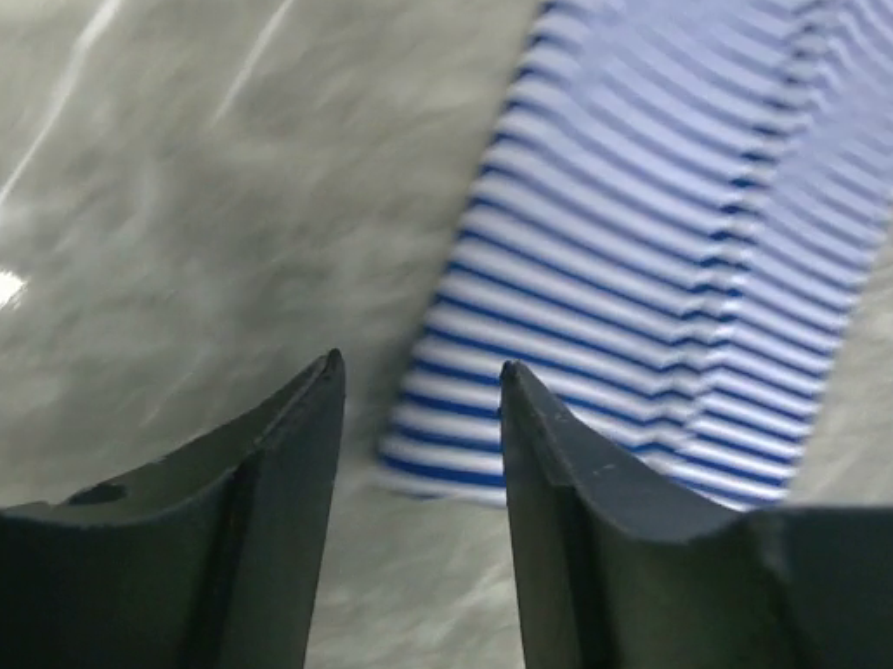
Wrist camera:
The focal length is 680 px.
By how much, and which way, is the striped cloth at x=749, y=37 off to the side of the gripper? right: 0.109m
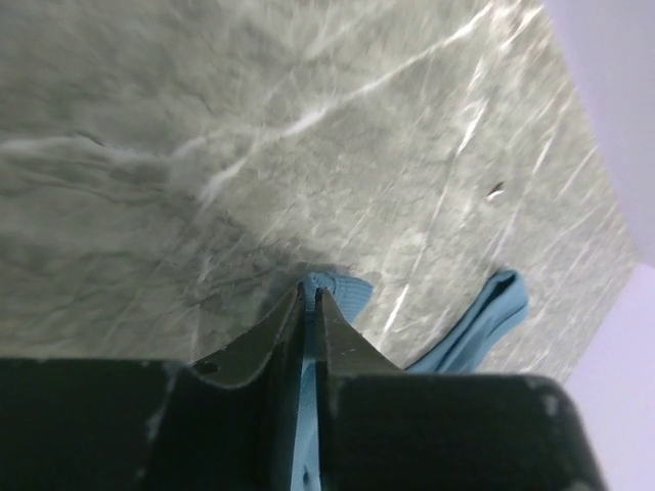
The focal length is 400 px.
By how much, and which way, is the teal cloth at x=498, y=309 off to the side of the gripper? right: 0.142m
